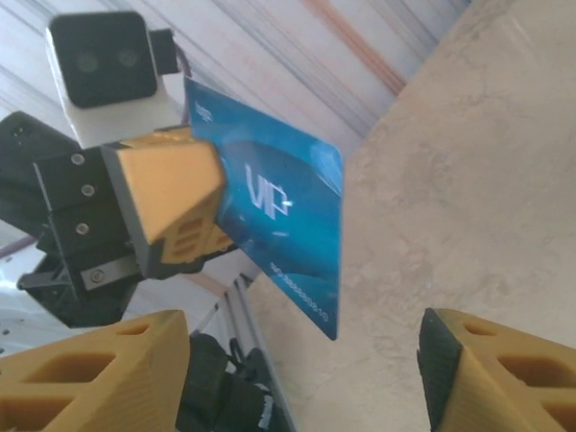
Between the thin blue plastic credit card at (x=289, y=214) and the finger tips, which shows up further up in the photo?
the thin blue plastic credit card at (x=289, y=214)

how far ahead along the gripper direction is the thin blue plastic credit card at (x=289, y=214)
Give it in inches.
0.9 inches

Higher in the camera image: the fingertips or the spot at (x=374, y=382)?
the fingertips

